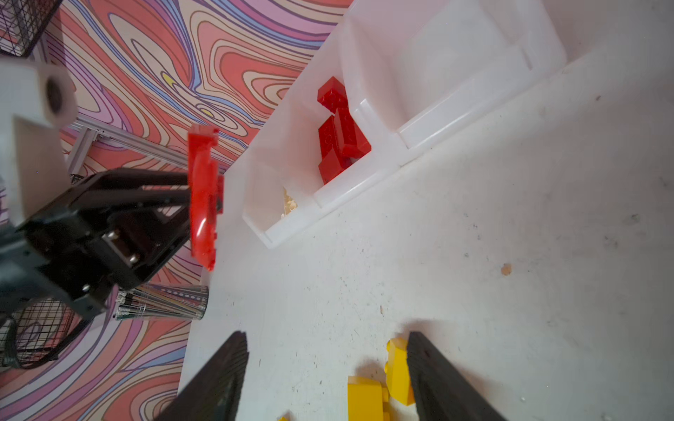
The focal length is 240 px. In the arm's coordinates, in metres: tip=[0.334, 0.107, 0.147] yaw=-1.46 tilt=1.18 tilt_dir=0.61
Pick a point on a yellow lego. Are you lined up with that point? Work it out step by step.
Yellow lego: at (396, 370)
Where the gripper would land if lowered vertically: (460, 341)
Error right in the image ≈ -0.037 m
Error up in the image ≈ -0.017 m
Image right, in the arm's axes = (cos(yaw), sin(yaw)) = (cos(-1.46), sin(-1.46)) = (0.111, -0.994)
Image up, in the arm's axes = (-sin(yaw), cos(yaw)) = (0.994, 0.111)
Move = error right × image right + error up × image up = -0.037 × (0.111, -0.994) + (-0.017) × (0.994, 0.111) = (-0.021, 0.035) m
Goal = tip + move = (0.334, 0.107) + (-0.021, 0.035) = (0.313, 0.142) m
Length of the move = √((-0.021)² + 0.035²) = 0.041 m
Lined up (within 0.02 m)? 0.041 ≥ 0.02, so no
